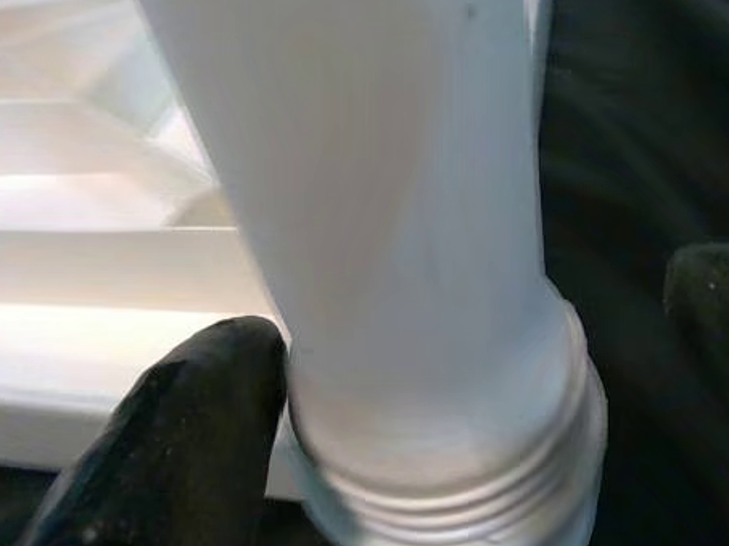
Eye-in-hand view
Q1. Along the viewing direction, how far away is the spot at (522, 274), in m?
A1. I'd estimate 0.081 meters.

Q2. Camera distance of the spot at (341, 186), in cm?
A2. Close to 6.4 centimeters.

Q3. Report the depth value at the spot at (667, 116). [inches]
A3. It's about 8.1 inches away.

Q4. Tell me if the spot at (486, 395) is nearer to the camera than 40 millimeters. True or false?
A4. False.

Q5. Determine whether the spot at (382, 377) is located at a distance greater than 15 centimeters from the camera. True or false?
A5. False.

